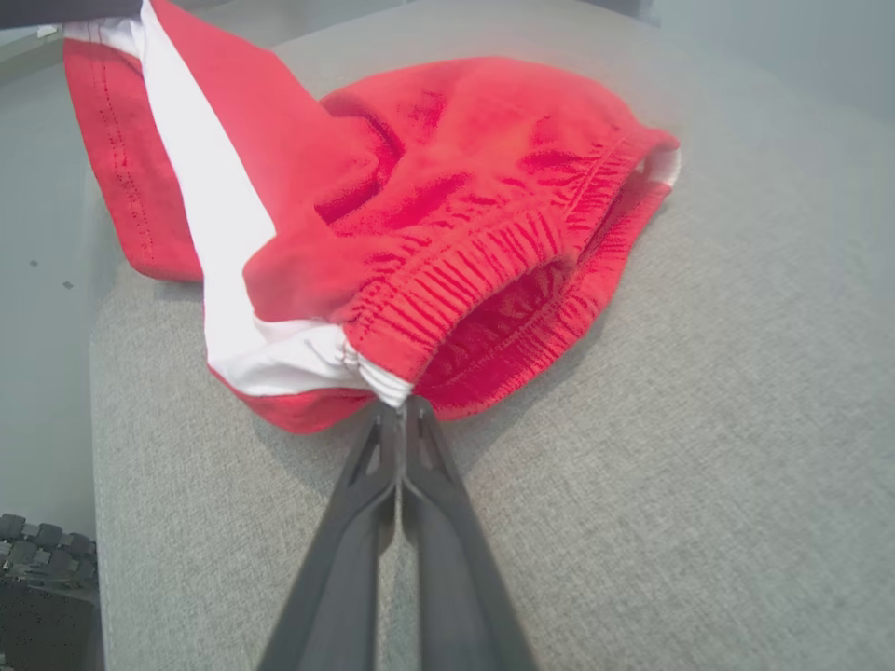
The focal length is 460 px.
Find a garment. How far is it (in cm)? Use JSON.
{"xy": [246, 175], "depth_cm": 15.7}
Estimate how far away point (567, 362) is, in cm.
17.1
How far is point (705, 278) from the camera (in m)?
0.185
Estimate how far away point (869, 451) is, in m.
0.135
